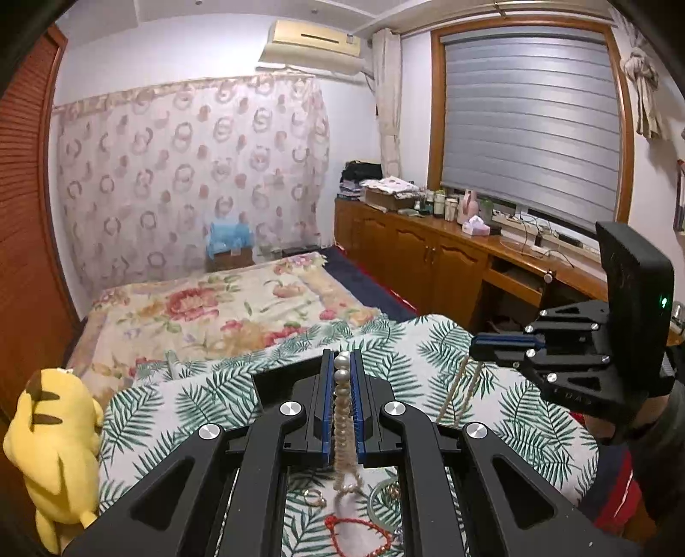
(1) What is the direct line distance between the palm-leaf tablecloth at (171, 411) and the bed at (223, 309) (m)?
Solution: 0.81
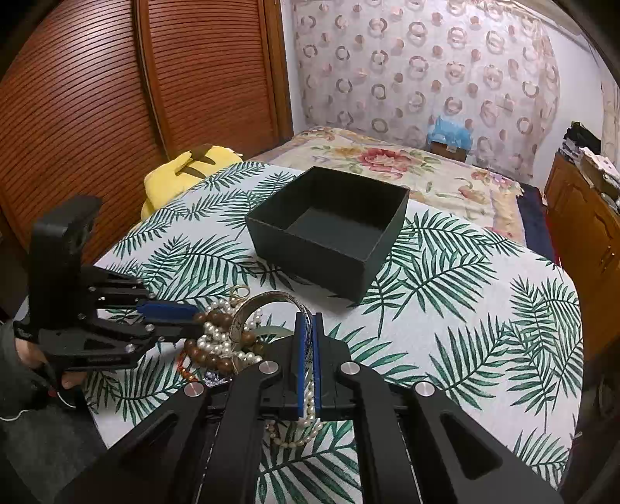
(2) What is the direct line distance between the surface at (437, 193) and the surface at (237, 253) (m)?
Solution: 0.89
